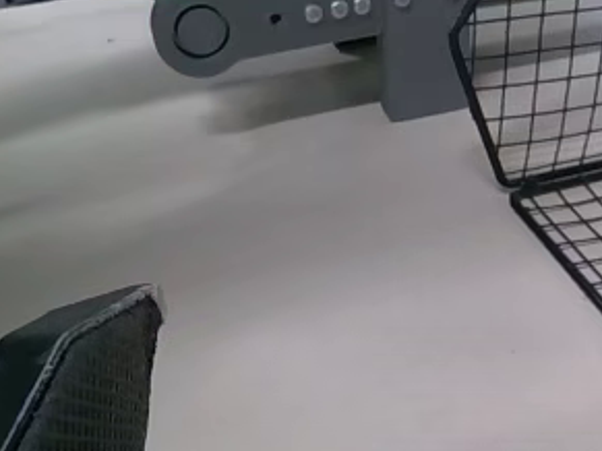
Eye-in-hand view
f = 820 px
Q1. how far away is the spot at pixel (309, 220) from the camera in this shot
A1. 324 millimeters.

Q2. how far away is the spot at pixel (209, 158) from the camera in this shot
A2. 380 millimeters.

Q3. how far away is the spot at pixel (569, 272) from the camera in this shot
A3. 273 millimeters.

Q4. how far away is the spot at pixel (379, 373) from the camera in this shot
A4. 242 millimeters.

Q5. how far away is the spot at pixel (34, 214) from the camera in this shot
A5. 356 millimeters.

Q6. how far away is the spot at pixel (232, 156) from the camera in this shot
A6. 379 millimeters.

